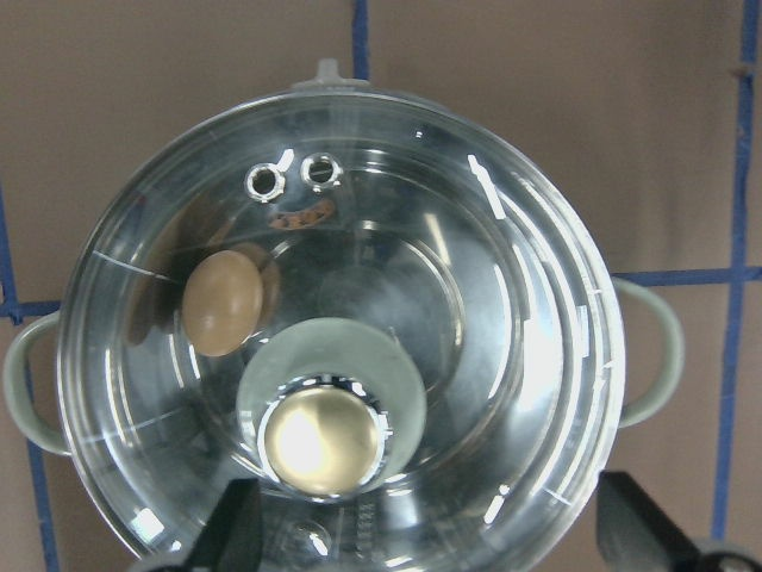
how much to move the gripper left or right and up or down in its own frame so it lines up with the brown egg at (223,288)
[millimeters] 97 mm to the left, 45 mm up
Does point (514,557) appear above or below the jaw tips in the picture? below
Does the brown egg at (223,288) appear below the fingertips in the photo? no
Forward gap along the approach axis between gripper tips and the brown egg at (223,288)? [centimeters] around 13.6 cm
